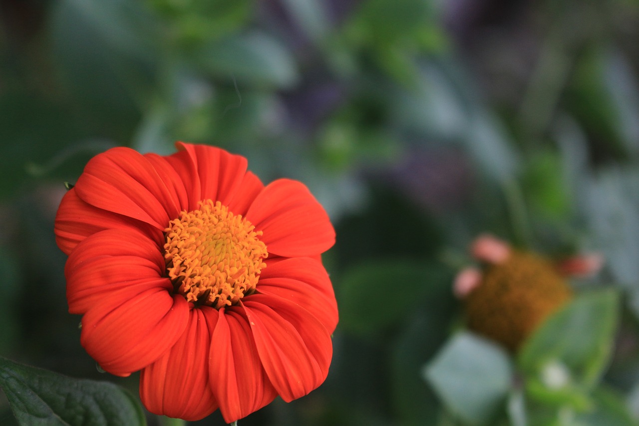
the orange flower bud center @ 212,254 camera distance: 17.6 centimeters
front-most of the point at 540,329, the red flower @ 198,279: the red flower @ 198,279
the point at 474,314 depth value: 25.6 centimeters
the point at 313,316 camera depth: 16.9 centimeters
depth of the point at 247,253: 17.7 centimeters
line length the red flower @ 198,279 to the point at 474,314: 11.4 centimeters
